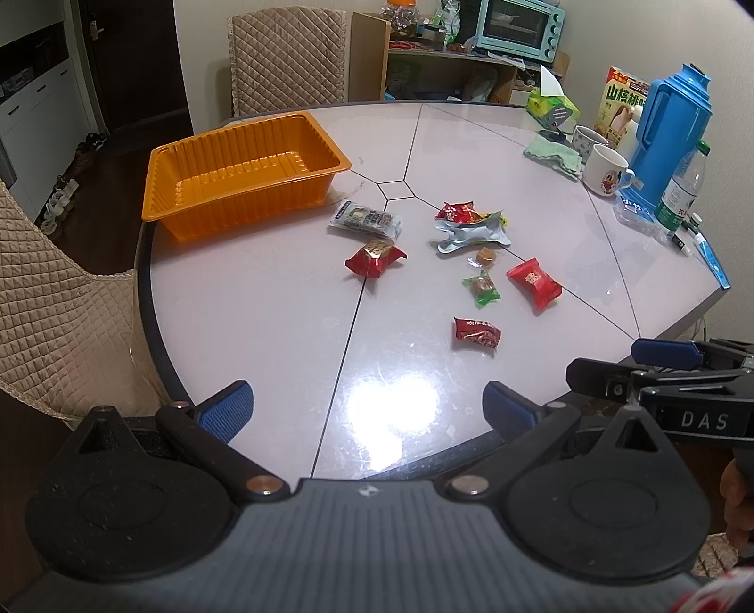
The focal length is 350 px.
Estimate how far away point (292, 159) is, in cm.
55.5
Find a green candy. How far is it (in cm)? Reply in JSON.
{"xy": [480, 288], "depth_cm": 38.6}
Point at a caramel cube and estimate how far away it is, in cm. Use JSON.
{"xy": [485, 256], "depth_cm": 42.2}
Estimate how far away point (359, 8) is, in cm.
112.6
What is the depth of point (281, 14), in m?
0.930
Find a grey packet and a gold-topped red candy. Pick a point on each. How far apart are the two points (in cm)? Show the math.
Grey packet: at (365, 219), depth ~ 43.3 cm
Gold-topped red candy: at (376, 257), depth ~ 37.8 cm
Gap across the image ~ 5.6 cm
Depth gap = 43.3 - 37.8 = 5.5 cm
Total distance = sqrt(gap across the image**2 + depth gap**2) = sqrt(5.6**2 + 5.5**2) = 7.8 cm
